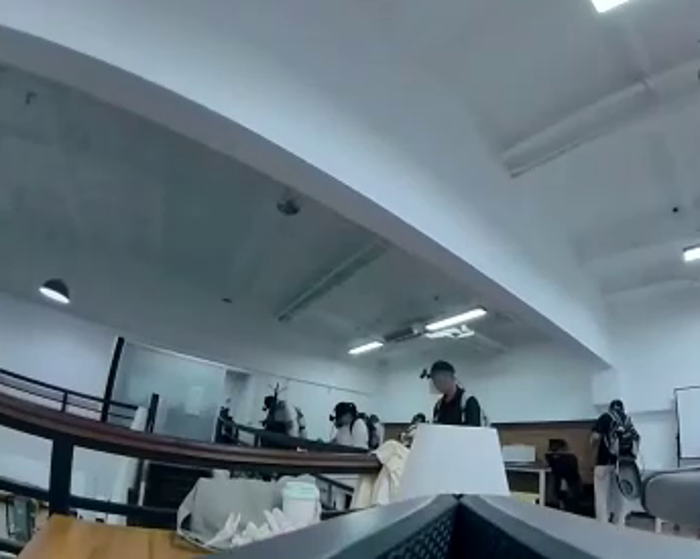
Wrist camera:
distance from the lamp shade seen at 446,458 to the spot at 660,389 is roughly 4.20 meters
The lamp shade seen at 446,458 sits 0.37 meters from the camera.
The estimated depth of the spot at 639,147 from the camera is 1.85 meters.
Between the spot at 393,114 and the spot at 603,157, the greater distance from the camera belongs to the spot at 603,157.
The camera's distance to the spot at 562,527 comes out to 0.05 meters.
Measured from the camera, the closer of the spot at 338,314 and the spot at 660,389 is the spot at 660,389.
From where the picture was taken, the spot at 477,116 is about 2.31 meters away.
